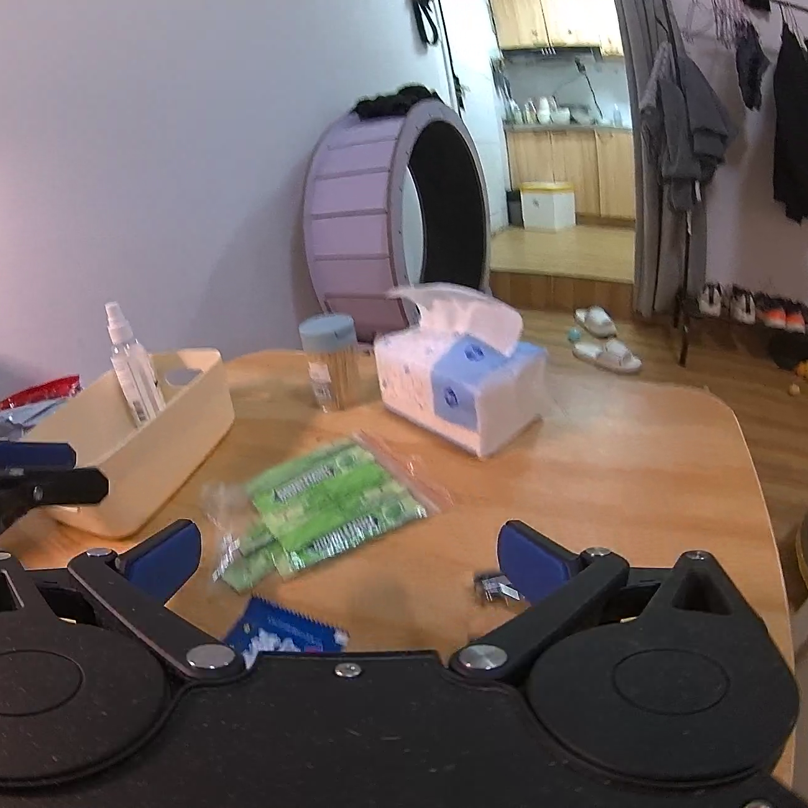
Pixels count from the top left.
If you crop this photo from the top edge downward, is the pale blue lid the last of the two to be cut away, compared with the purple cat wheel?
yes
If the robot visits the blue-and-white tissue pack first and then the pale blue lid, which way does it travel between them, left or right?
left
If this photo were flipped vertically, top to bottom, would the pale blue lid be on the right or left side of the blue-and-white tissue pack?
left
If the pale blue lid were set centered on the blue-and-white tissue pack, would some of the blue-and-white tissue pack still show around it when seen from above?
yes
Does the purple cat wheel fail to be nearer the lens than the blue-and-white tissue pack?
yes
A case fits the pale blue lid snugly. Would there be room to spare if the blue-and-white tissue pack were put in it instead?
no
